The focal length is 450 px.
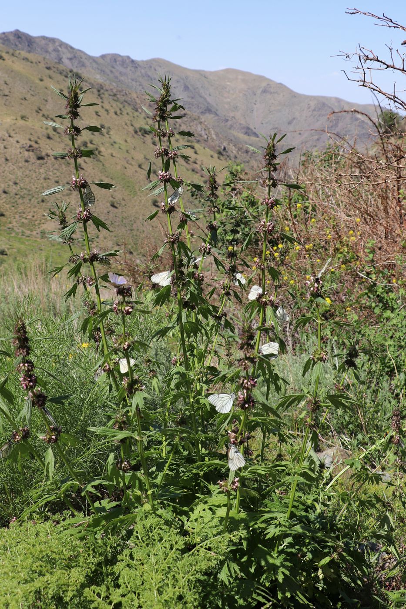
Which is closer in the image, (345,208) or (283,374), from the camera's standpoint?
(283,374)

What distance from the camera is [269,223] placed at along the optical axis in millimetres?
2037

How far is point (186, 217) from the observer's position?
7.21 ft

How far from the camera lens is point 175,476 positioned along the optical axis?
246 cm

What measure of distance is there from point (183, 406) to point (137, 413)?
6.34ft

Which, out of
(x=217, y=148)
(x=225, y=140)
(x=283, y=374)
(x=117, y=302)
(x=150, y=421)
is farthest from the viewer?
(x=225, y=140)

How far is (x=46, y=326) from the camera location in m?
3.71

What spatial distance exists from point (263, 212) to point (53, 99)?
4515 cm

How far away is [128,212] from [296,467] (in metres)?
33.1

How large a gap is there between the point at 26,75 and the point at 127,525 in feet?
177

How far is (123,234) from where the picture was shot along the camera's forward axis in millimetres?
29250

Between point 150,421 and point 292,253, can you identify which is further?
point 292,253

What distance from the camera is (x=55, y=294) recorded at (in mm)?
7316

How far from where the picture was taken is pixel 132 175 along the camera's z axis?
39750mm

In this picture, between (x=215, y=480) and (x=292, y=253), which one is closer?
(x=215, y=480)

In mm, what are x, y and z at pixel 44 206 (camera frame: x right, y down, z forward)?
(-10880, -6692, 30812)

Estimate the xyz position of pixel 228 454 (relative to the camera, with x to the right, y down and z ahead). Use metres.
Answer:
(0.10, 0.58, 1.74)

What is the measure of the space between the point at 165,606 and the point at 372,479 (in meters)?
1.18

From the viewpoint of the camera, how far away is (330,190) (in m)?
7.39

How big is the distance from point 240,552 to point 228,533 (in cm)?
41

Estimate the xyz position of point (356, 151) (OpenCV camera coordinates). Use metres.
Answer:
(2.09, -2.08, 6.11)

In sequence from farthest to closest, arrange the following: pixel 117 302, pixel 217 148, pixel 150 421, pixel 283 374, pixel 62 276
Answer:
pixel 217 148 > pixel 62 276 > pixel 283 374 > pixel 150 421 > pixel 117 302

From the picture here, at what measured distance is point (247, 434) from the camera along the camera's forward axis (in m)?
2.01
